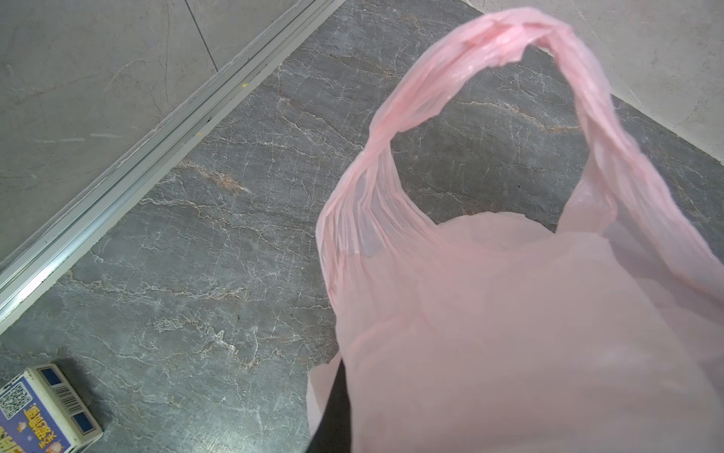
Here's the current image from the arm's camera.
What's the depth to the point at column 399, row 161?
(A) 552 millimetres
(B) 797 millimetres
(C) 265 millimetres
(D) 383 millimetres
(C) 265 millimetres
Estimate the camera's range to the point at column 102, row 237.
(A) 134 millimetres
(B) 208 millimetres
(B) 208 millimetres
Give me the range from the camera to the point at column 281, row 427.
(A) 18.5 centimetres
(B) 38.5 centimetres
(A) 18.5 centimetres
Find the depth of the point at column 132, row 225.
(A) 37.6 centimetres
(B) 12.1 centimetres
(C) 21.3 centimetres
(C) 21.3 centimetres
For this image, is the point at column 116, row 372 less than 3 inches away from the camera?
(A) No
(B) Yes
(A) No
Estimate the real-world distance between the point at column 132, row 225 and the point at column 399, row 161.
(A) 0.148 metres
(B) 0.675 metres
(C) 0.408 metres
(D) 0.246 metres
(D) 0.246 metres
